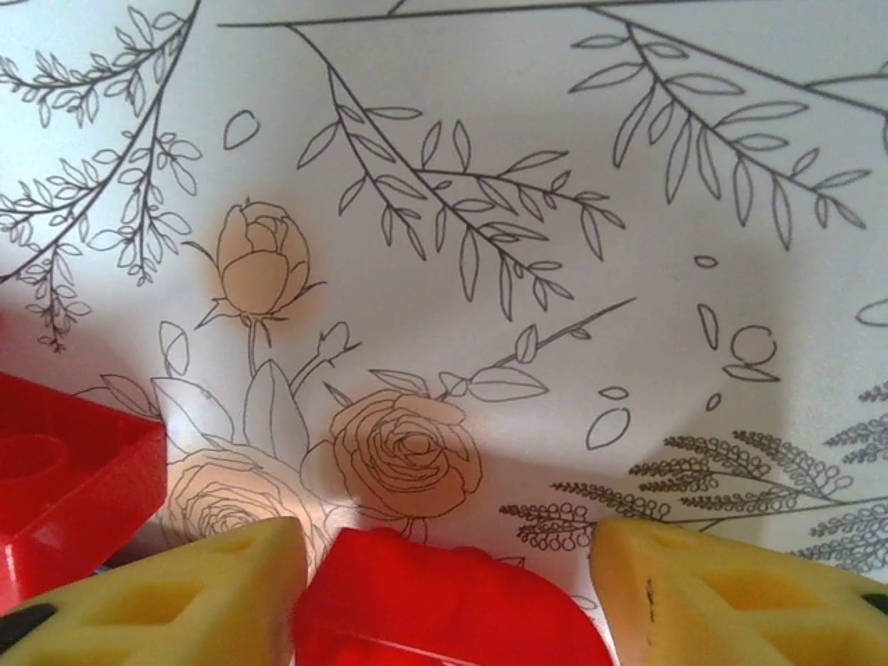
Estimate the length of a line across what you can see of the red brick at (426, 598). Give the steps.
Physical size ≈ 4.4 cm
Edge pixels: (301, 598), (570, 598)
Size in pixels = 570 - 301 = 269 px
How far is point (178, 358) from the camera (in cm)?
9.5
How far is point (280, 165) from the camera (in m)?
0.079
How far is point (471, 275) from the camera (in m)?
0.079
